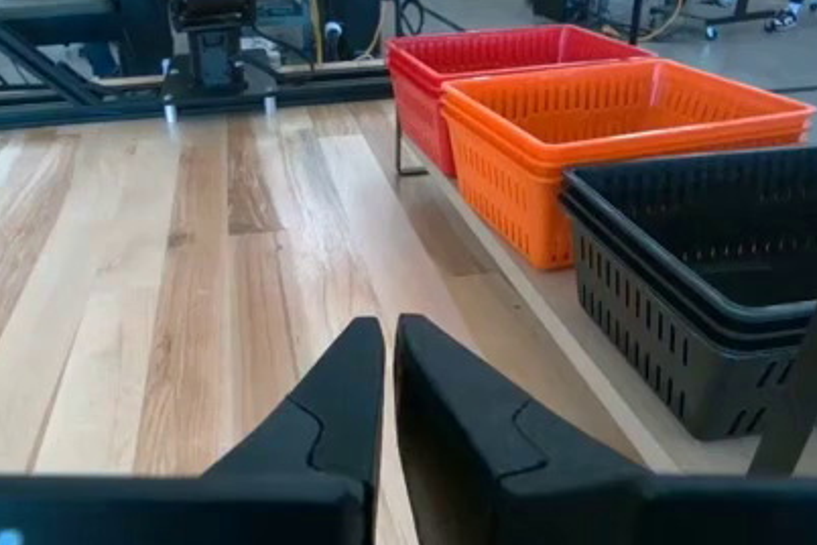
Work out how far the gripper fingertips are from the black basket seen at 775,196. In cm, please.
29.3 centimetres.
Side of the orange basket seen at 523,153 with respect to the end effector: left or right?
Right.
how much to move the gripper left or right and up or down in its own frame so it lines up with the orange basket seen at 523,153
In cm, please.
8.6 centimetres to the right and 2.1 centimetres down.
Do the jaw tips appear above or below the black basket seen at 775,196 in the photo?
Below.
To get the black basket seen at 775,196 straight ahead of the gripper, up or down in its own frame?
Down.
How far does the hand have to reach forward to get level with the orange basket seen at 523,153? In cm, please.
21.7 centimetres.
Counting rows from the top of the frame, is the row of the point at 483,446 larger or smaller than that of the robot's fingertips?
Larger.
